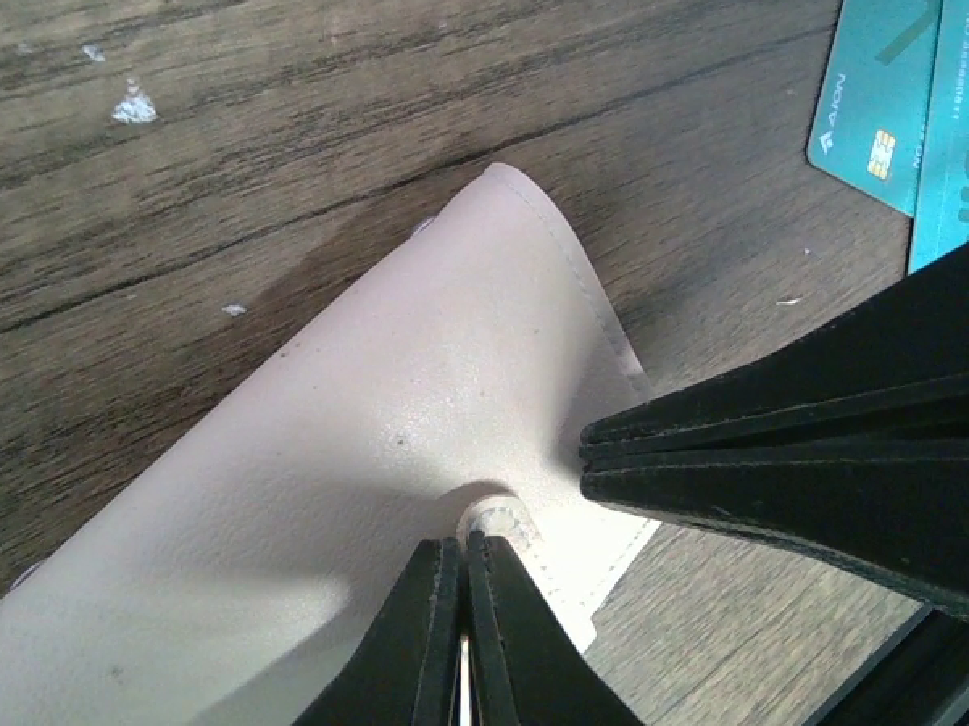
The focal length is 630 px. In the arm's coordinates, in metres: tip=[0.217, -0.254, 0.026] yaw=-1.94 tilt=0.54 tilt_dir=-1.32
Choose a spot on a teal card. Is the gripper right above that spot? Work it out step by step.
Teal card: at (869, 116)
Where the gripper would land: (412, 524)
Offset right in the picture ~ 0.121 m
Offset up in the picture ~ 0.081 m
Picture right, in the arm's axes = (cos(yaw), sin(yaw)) = (cos(-1.94), sin(-1.94)) = (-0.361, -0.933)
Picture up, in the arm's axes = (-sin(yaw), cos(yaw)) = (0.933, -0.361)
Move = offset right * picture right + offset up * picture up = 0.121 * (-0.361, -0.933) + 0.081 * (0.933, -0.361) = (0.032, -0.142) m
Goal = tip + move = (0.217, -0.254) + (0.032, -0.142) = (0.249, -0.396) m
Distance to move = sqrt(0.032**2 + (-0.142)**2) = 0.146 m
Lined up (within 0.02 m)? 0.146 >= 0.02, so no
